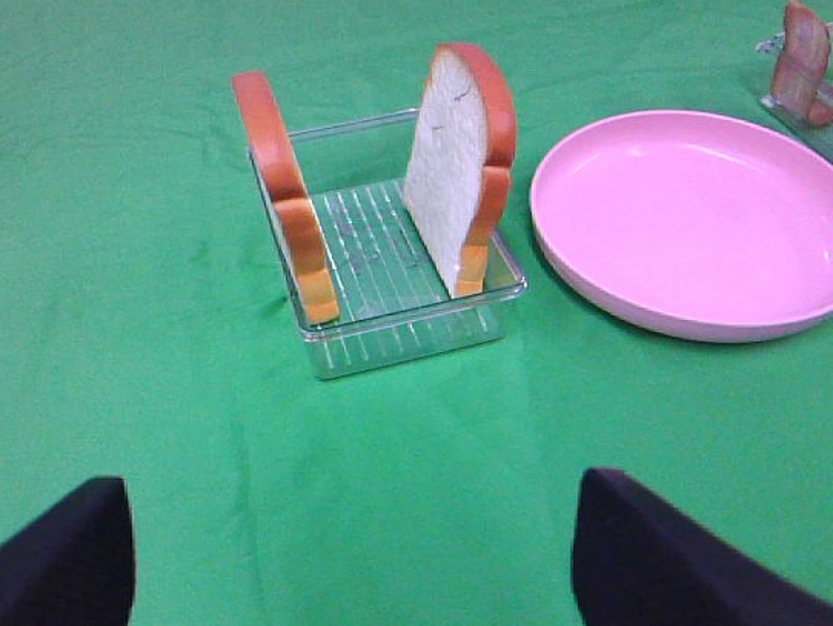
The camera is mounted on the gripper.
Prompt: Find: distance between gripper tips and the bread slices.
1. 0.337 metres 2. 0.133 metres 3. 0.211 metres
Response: 1

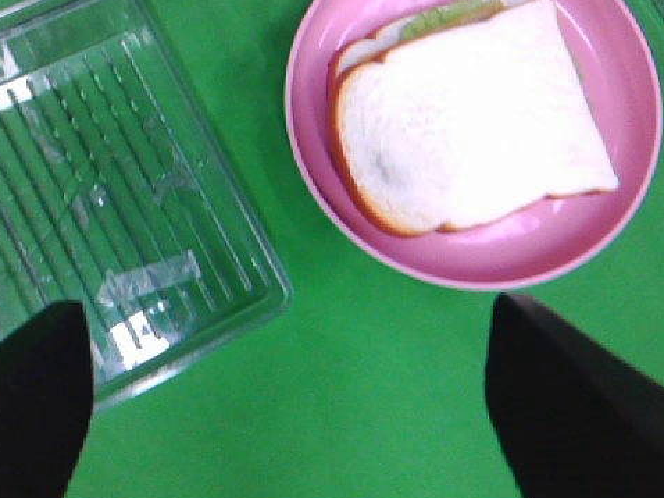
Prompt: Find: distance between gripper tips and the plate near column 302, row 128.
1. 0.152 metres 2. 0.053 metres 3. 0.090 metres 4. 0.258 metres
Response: 4

